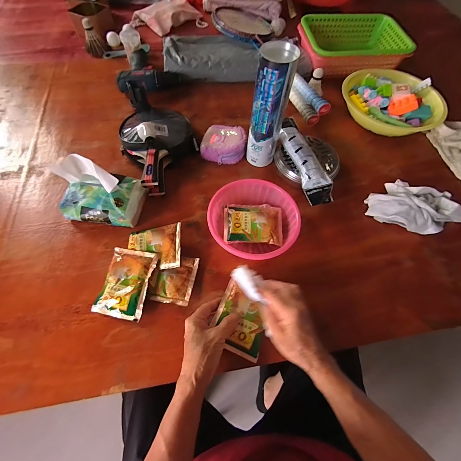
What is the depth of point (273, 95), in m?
0.459
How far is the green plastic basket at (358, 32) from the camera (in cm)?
76.7
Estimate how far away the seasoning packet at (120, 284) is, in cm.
42.3
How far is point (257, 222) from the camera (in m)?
0.473
